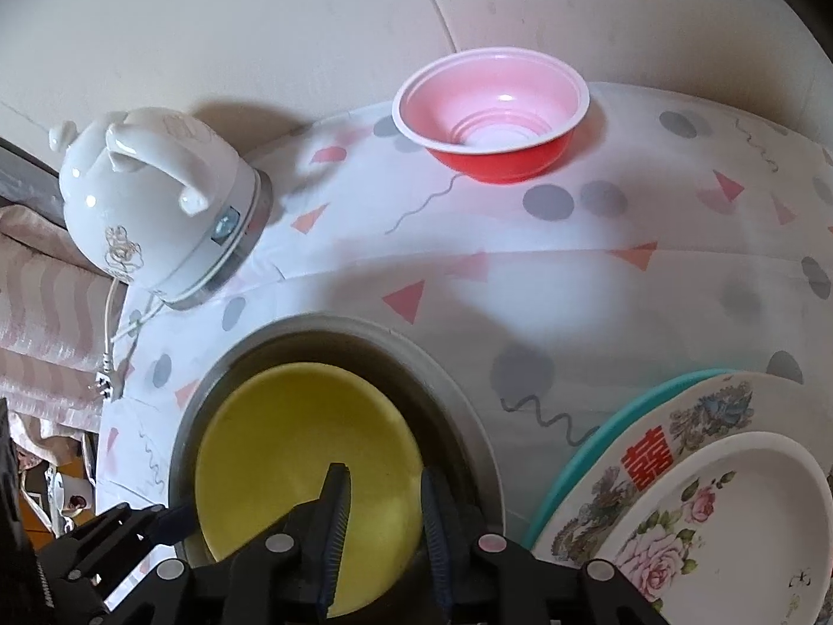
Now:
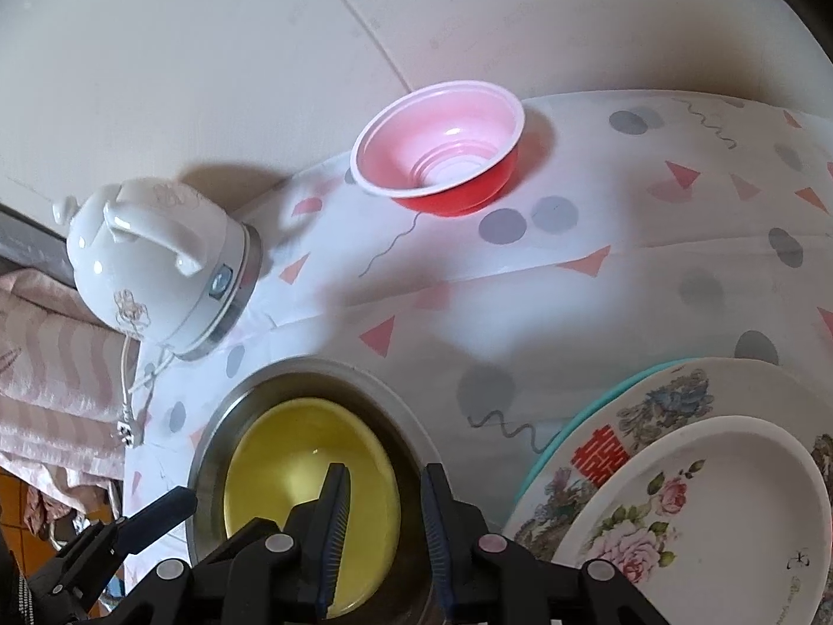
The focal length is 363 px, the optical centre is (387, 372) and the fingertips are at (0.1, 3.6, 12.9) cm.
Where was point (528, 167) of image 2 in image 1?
[578, 148]
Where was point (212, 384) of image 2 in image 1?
[205, 337]
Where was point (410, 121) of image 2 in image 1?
[460, 79]
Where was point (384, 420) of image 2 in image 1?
[417, 391]
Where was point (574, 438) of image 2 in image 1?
[627, 436]
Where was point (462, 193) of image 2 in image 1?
[509, 161]
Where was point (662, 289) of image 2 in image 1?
[705, 294]
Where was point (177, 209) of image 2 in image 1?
[188, 141]
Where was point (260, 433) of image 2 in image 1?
[257, 398]
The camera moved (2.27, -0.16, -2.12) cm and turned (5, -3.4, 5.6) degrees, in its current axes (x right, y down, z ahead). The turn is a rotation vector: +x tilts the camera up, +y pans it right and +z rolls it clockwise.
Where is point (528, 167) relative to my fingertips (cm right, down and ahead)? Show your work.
Match in image 1: (578, 148)
Lens distortion: too large to triangulate
Estimated depth ≈ 19.5 cm
Right of the camera ≈ 9.1 cm
Down from the camera ≈ -13.3 cm
From the fingertips = (right, down, depth) - fingertips = (9.1, -13.3, 19.5) - (0.1, 3.6, 12.9) = (9.0, -16.9, 6.6) cm
Would closing now pinch that exact spot? no
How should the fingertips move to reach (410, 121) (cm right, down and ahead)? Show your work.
Match in image 1: (460, 79)
Lens distortion: too large to triangulate
Estimated depth ≈ 21.8 cm
Right of the camera ≈ 1.7 cm
Down from the camera ≈ -18.2 cm
From the fingertips = (right, down, depth) - fingertips = (1.7, -18.2, 21.8) - (0.1, 3.6, 12.9) = (1.6, -21.8, 8.9) cm
Would closing now pinch that exact spot? no
